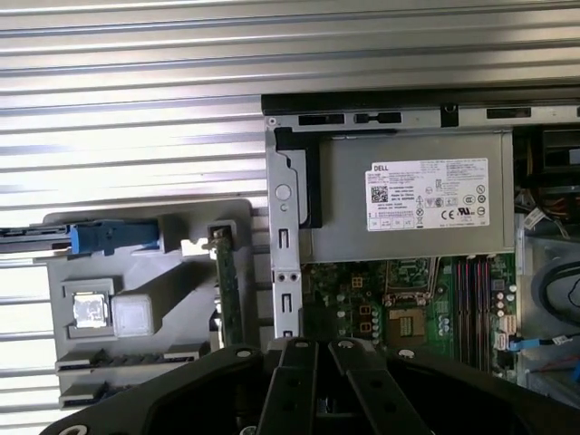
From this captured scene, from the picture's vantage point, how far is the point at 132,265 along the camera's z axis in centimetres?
37.0

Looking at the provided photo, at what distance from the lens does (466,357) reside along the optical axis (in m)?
0.372

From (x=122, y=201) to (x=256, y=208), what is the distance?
0.142 meters

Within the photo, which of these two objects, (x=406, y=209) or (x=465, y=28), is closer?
(x=406, y=209)

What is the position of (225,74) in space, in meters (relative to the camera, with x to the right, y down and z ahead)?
(-0.068, -0.152, 0.369)

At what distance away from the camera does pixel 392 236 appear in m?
0.224

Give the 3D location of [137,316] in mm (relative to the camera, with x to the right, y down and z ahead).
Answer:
(-102, 63, 237)

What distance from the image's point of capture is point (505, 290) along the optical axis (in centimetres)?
37.0

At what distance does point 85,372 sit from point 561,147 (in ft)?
1.461

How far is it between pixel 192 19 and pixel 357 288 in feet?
1.066

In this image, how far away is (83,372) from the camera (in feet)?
1.162

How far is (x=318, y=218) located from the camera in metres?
0.211

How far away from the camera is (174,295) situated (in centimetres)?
30.2

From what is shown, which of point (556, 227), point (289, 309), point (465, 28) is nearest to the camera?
point (289, 309)

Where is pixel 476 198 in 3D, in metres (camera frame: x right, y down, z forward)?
(0.117, -0.014, 0.224)

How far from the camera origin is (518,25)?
1.198 feet

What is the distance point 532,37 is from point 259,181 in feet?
1.046

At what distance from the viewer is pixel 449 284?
1.221ft

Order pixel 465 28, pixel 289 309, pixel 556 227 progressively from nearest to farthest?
pixel 289 309 < pixel 556 227 < pixel 465 28

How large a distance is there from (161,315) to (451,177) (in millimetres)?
218

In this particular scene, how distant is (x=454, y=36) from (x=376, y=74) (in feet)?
0.294

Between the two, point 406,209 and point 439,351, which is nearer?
point 406,209

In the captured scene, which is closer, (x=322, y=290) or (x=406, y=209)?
(x=406, y=209)
